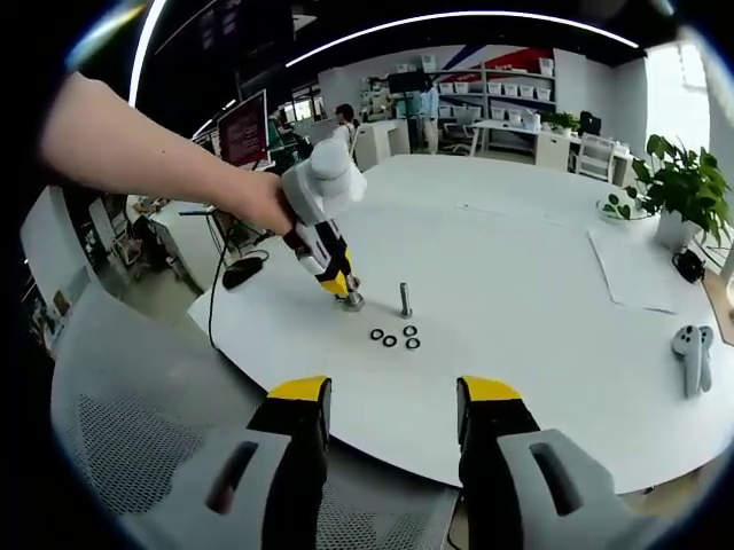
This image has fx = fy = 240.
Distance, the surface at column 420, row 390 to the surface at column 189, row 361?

Measured in 3D, the distance from the surface at column 420, row 390 to the surface at column 189, row 361 is 17 in.

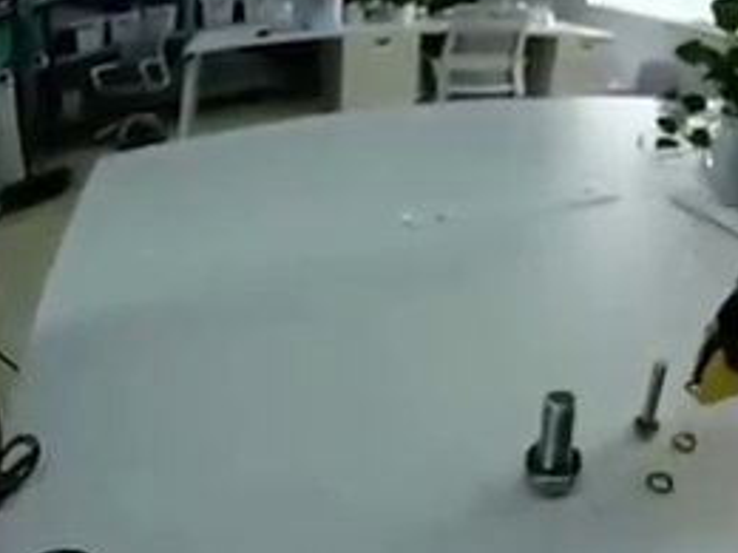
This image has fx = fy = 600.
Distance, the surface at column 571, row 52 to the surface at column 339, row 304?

Measured in 3D, the distance from the surface at column 571, row 52 to the surface at column 339, row 304 is 128 in.

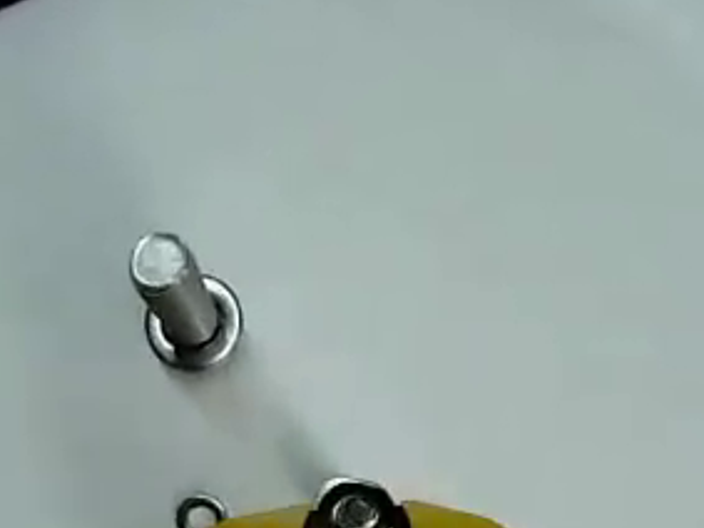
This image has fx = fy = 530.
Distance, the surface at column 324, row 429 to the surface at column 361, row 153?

Measured in 3D, the distance from the surface at column 324, row 429 to the surface at column 361, row 153 is 5 in.

